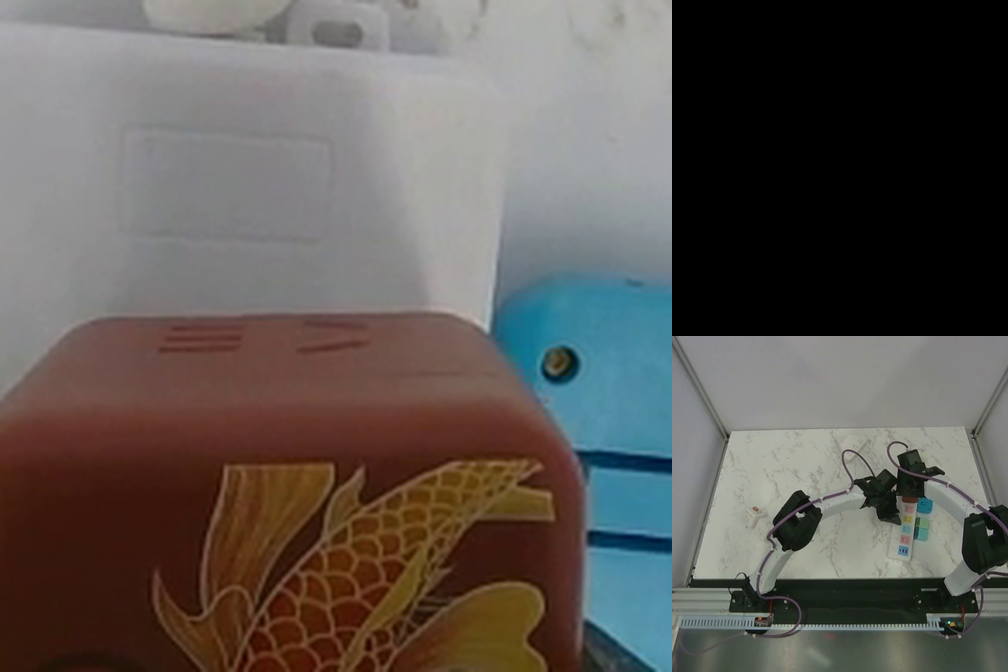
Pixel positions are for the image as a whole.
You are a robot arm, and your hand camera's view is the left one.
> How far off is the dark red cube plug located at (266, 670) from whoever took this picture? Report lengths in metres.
Its depth is about 0.113 meters.
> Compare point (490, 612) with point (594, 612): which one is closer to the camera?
Point (490, 612) is closer to the camera.
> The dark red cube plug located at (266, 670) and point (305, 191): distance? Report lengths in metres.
The distance is about 0.092 meters.
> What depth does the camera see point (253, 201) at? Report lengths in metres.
0.190 meters.
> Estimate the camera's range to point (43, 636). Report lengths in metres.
The depth is 0.113 meters.
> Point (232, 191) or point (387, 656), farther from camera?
Farther: point (232, 191)
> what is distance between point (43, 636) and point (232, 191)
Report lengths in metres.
Straight line: 0.090 meters.
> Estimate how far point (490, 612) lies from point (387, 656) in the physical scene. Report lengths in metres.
Estimated: 0.010 meters.
